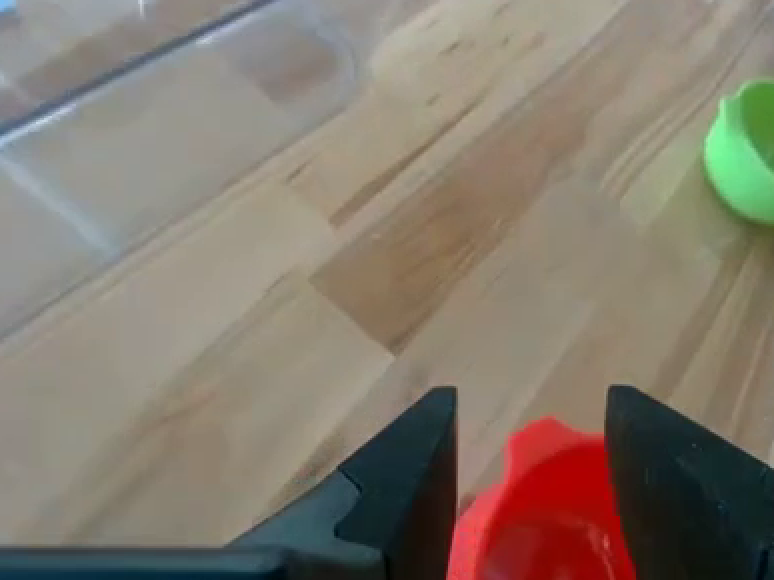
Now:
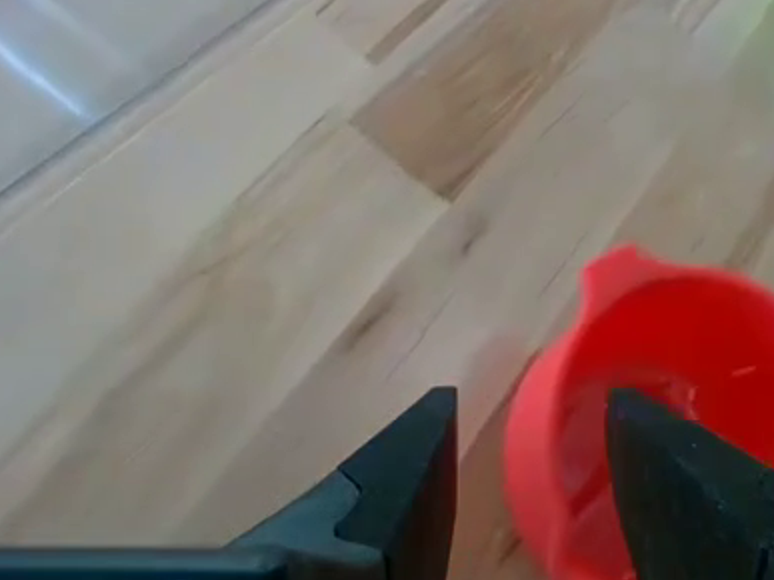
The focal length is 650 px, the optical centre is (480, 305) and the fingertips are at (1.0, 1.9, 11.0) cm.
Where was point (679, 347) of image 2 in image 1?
[591, 499]
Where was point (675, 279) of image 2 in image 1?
[586, 446]
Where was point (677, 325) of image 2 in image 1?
[589, 481]
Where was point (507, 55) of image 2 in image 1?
[452, 220]
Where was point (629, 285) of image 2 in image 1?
[546, 454]
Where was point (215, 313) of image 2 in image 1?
[178, 457]
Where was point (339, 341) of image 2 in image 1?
[289, 485]
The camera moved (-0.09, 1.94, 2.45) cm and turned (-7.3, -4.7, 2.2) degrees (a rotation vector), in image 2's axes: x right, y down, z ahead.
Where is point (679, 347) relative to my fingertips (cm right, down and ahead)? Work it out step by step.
Same point in image 1: (591, 499)
Lens distortion: small
With the camera's turn undone = (591, 499) rotated by (7.3, 4.7, -2.2) degrees = (649, 409)
Parallax in y = 409 - 347 = 62 px
Pixels from centre = 409 - 305 = 104 px
Depth = (focal length · move down - pixels from centre · move ahead) / parallax = (650 · 1.94 - 104 · 2.45) / 62 = (1261 - 254.8) / 62 = 1006.2 / 62 = 16.2 cm
Right of the camera = (x - centre x) · depth / focal length = (679 - 480) · 16.2 / 650 = 5.0 cm
Down from the camera = (y - centre y) · depth / focal length = (347 - 305) · 16.2 / 650 = 1.0 cm
Offset = (right, down, depth) - fingertips = (5.0, 1.0, 16.2) - (1.0, 1.9, 11.0) = (4.0, -0.9, 5.2) cm
Would the fingertips close on that exact spot? no
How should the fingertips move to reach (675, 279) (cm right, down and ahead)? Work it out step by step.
Same point in image 1: (586, 446)
Lens distortion: small
With the camera's turn undone = (586, 446) rotated by (7.3, 4.7, -2.2) degrees = (643, 358)
Parallax in y = 358 - 279 = 79 px
Pixels from centre = 358 - 305 = 53 px
Depth = (focal length · move down - pixels from centre · move ahead) / parallax = (650 · 1.94 - 53 · 2.45) / 79 = (1261 - 129.85) / 79 = 1131.15 / 79 = 14.3 cm
Right of the camera = (x - centre x) · depth / focal length = (675 - 480) · 14.3 / 650 = 4.3 cm
Down from the camera = (y - centre y) · depth / focal length = (279 - 305) · 14.3 / 650 = -0.6 cm
Offset = (right, down, depth) - fingertips = (4.3, -0.6, 14.3) - (1.0, 1.9, 11.0) = (3.3, -2.5, 3.3) cm
Would the fingertips close on that exact spot? no
